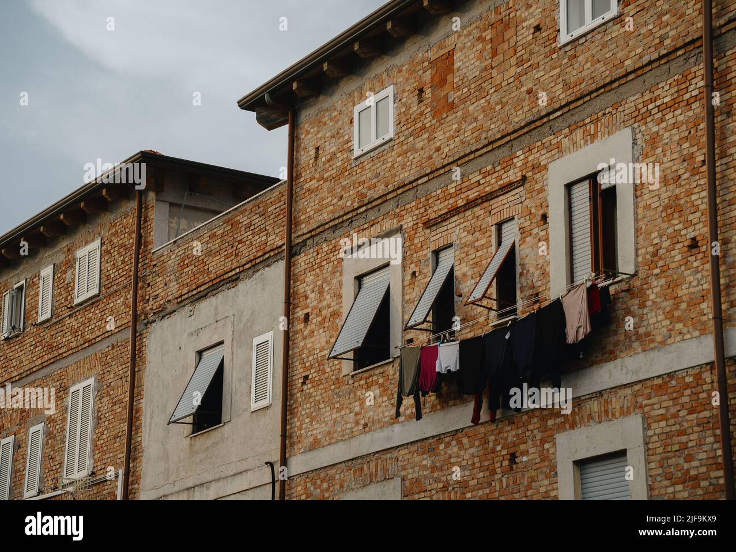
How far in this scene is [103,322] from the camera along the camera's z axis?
28495 millimetres

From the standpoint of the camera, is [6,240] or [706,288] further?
[6,240]

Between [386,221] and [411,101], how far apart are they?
1.96 m

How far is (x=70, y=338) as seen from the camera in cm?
2961

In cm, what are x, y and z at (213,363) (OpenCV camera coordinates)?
(-284, 162, 2457)

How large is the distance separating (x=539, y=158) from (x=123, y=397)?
1203cm

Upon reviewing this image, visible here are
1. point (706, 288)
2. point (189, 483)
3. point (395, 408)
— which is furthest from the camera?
point (189, 483)

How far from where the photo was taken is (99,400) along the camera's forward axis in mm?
27855

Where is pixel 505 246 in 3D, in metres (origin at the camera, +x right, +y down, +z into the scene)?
(1.92, -0.41, 18.67)

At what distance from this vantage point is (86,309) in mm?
29293

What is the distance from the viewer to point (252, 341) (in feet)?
77.8

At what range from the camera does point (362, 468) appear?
20360 millimetres

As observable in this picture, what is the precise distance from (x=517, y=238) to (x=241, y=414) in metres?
7.16

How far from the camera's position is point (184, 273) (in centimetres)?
2619

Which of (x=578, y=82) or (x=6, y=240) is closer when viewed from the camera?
(x=578, y=82)

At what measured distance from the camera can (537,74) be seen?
1879 centimetres

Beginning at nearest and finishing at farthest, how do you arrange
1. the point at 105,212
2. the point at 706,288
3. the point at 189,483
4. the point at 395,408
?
the point at 706,288 → the point at 395,408 → the point at 189,483 → the point at 105,212

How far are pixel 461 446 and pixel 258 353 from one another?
19.5 ft

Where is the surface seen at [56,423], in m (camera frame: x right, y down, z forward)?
(-6.81, 3.22, 29.20)

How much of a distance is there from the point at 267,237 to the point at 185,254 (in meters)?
3.00

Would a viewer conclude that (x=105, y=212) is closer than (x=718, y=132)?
No

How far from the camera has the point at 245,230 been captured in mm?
24645

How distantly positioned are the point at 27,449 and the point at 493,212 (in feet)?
49.8
